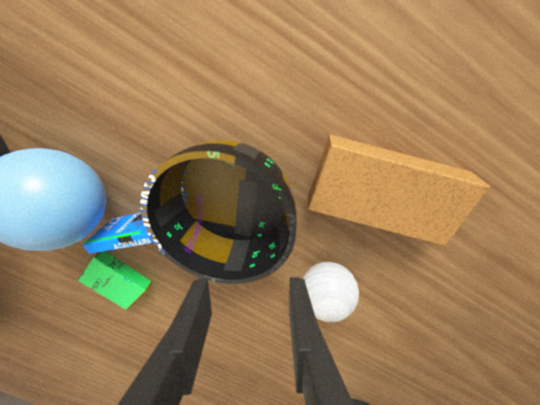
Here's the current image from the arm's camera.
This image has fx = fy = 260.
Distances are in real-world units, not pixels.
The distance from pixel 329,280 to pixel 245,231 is 7 centimetres.
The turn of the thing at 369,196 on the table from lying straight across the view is 13°.
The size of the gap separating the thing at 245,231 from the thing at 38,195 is 4 centimetres.
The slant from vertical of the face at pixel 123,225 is 0°.
